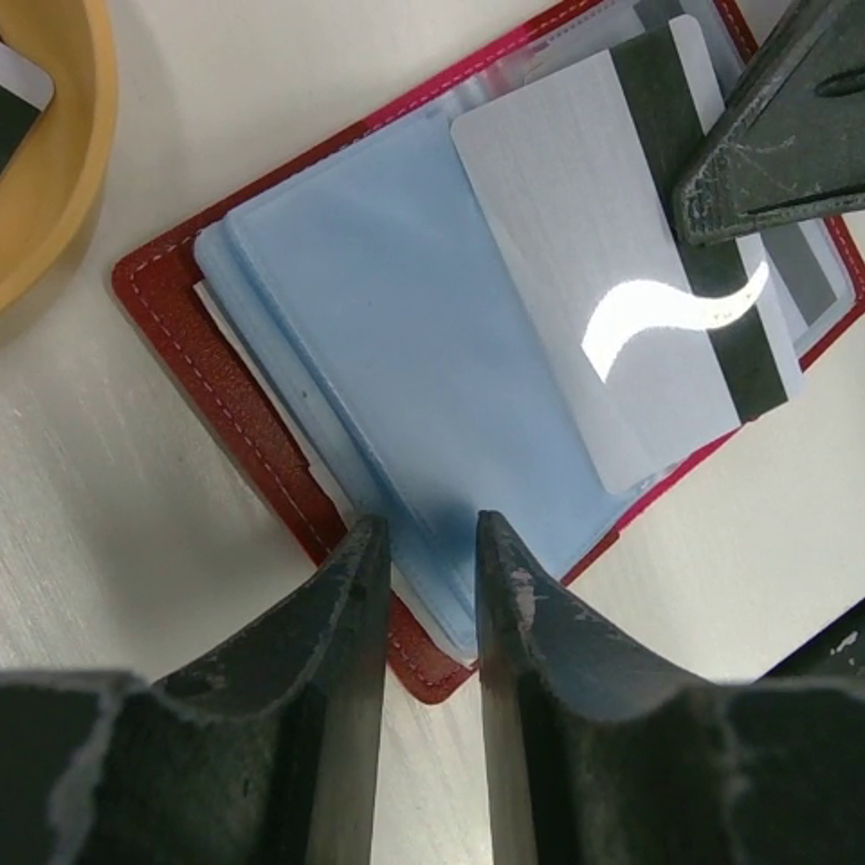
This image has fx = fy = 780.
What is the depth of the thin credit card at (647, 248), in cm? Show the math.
Physical size ≈ 8.5 cm
Opposite edges: (567, 66), (727, 431)
Size in the image = √((727 − 567)² + (431 − 66)²) = 399 px
Depth = focal length × physical size / size in the image = 780 × 8.5 / 399 = 16.6 cm
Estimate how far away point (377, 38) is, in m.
0.154
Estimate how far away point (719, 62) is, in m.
0.180
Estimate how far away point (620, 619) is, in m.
0.179
